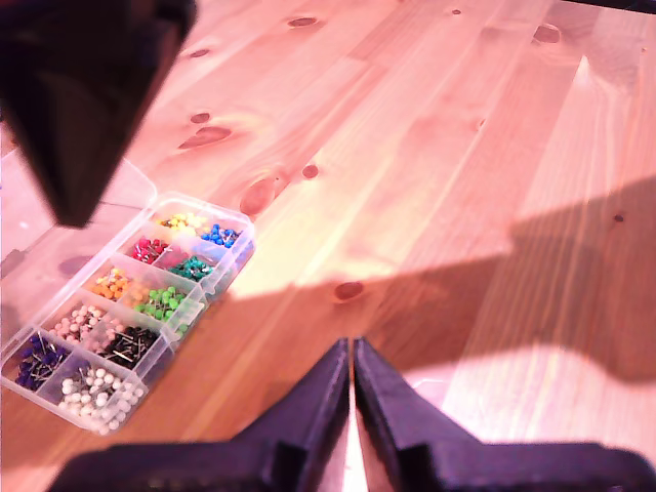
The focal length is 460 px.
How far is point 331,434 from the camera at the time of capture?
3.76 inches

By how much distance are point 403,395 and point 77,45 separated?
102mm

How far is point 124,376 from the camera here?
0.676ft

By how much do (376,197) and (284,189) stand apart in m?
0.060

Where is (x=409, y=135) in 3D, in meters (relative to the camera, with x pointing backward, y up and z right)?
(-0.333, 0.083, 0.053)

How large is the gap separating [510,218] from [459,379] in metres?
0.111

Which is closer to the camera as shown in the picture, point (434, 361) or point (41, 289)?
point (434, 361)

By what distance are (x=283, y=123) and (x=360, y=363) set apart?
27.0 centimetres

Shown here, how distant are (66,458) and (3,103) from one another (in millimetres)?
146

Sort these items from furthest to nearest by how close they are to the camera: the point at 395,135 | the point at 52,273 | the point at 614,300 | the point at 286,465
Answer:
the point at 395,135 → the point at 52,273 → the point at 614,300 → the point at 286,465

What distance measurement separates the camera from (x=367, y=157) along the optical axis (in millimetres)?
318

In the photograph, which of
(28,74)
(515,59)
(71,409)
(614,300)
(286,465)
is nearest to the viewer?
(286,465)

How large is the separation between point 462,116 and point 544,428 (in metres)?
0.231

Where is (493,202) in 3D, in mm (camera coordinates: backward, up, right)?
(-284, 30, 97)

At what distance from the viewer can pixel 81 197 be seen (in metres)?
0.149

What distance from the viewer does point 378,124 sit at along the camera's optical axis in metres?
0.343

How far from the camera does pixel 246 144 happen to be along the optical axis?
33.3 centimetres

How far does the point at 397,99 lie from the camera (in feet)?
1.195

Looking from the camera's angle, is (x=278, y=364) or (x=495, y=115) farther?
(x=495, y=115)

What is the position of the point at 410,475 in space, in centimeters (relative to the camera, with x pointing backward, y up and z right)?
(-6.6, -3.2, 1.1)

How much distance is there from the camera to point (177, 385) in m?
0.212

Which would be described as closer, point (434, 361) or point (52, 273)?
point (434, 361)

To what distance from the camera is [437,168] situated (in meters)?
0.307
